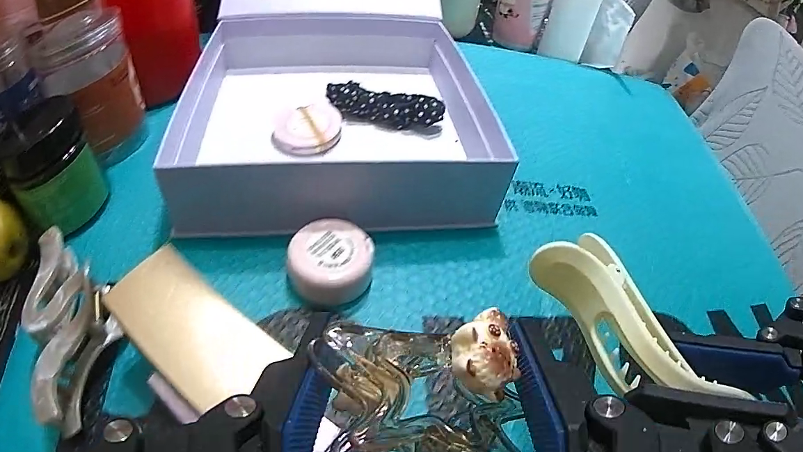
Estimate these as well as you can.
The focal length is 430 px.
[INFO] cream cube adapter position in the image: Not in this picture.
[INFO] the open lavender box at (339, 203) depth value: 25.2 centimetres.
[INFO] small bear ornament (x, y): (485, 356)
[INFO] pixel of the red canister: (151, 14)
